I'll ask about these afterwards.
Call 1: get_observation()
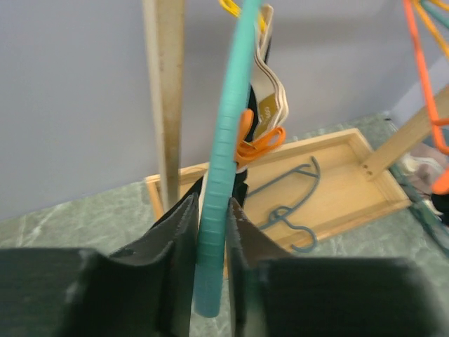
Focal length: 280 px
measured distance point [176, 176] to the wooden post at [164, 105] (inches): 5
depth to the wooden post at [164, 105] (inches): 9
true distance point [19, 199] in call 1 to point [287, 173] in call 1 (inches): 23
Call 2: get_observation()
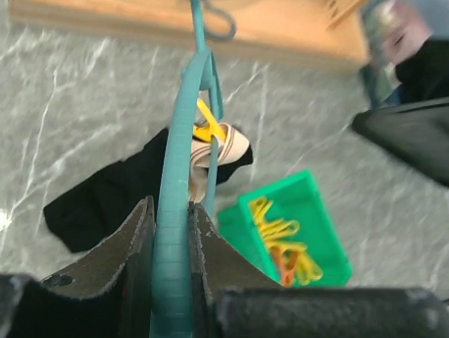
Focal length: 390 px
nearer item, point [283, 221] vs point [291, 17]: point [283, 221]
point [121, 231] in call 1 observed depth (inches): 22
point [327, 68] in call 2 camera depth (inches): 27
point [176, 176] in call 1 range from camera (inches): 13
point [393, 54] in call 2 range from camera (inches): 28
